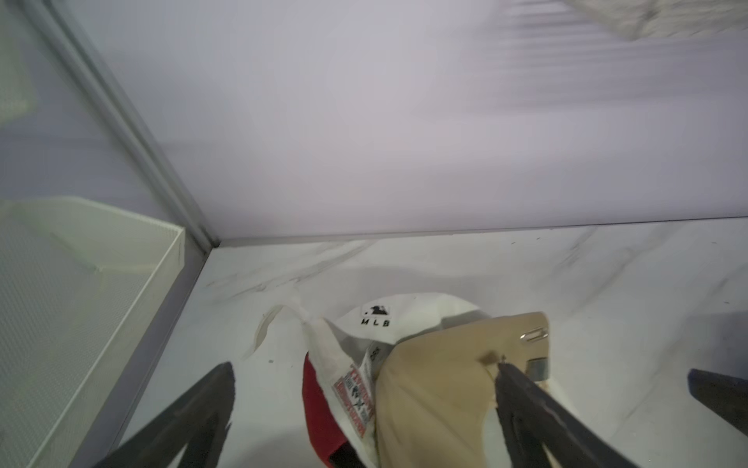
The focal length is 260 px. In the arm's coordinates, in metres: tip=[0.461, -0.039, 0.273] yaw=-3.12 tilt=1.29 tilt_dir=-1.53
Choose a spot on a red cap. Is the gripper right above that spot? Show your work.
Red cap: pixel (320, 410)
Where the gripper would land: (380, 453)
Offset right in the image ≈ -0.045 m
Offset up in the image ≈ 0.024 m
Image right, in the arm's axes = (cos(yaw), sin(yaw)) = (cos(-3.12), sin(-3.12)) = (-1.000, -0.022)
Image up, in the arm's axes = (-sin(yaw), cos(yaw)) = (0.022, -1.000)
Move = offset right × image right + offset up × image up = -0.045 × (-1.000, -0.022) + 0.024 × (0.022, -1.000) = (0.046, -0.023) m
Goal = tip + move = (0.461, -0.039) + (0.046, -0.023) = (0.507, -0.062) m
Length of the move = √(0.046² + (-0.023)²) = 0.051 m
Lined up (within 0.02 m)? 0.051 ≥ 0.02, so no
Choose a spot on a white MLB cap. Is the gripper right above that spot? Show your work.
White MLB cap: pixel (376, 320)
Where the gripper would land: (380, 453)
Offset right in the image ≈ 0.000 m
Offset up in the image ≈ 0.092 m
Image right, in the arm's axes = (cos(yaw), sin(yaw)) = (cos(-3.12), sin(-3.12)) = (-1.000, -0.022)
Image up, in the arm's axes = (-sin(yaw), cos(yaw)) = (0.022, -1.000)
Move = offset right × image right + offset up × image up = 0.000 × (-1.000, -0.022) + 0.092 × (0.022, -1.000) = (0.002, -0.092) m
Goal = tip + move = (0.461, -0.039) + (0.002, -0.092) = (0.463, -0.131) m
Length of the move = √(0.002² + (-0.092)²) = 0.092 m
Lined up (within 0.02 m)? 0.092 ≥ 0.02, so no
